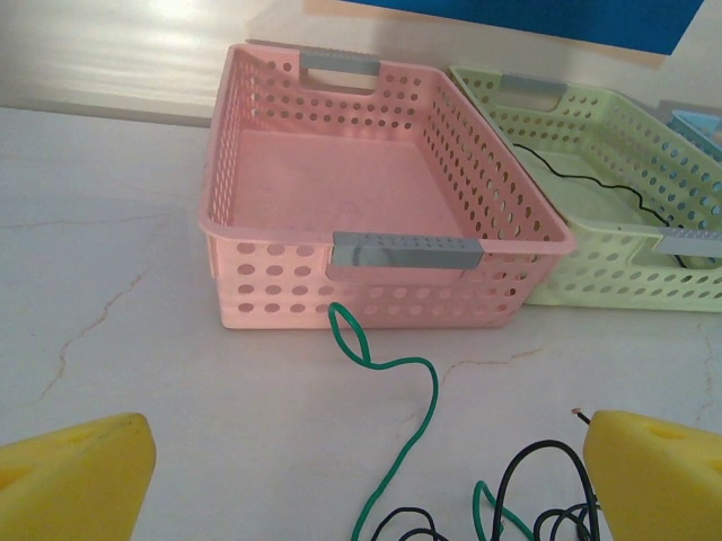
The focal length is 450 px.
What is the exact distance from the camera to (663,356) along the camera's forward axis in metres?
0.313

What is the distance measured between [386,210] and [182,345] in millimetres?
205

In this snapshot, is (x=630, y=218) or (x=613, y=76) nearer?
(x=630, y=218)

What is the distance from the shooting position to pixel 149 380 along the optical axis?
23.5cm

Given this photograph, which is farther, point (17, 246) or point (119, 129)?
point (119, 129)

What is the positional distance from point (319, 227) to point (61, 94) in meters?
0.325

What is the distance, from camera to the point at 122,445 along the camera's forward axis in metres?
0.084

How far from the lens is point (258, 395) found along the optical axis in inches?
9.42

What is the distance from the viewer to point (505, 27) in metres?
0.455

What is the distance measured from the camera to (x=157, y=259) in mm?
301

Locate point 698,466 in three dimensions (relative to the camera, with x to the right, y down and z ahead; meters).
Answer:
(0.052, 0.030, 0.067)

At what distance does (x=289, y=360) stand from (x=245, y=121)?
0.919 feet

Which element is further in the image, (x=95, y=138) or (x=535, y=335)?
(x=95, y=138)

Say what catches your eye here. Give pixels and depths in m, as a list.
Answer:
- pink basket [406,250]: 0.222 m

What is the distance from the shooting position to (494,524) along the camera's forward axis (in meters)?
0.206

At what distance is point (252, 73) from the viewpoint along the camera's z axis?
0.420 meters

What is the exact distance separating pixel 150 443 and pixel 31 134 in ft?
1.357

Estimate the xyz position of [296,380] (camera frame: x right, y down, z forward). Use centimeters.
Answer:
(-3.7, 6.2, 25.0)
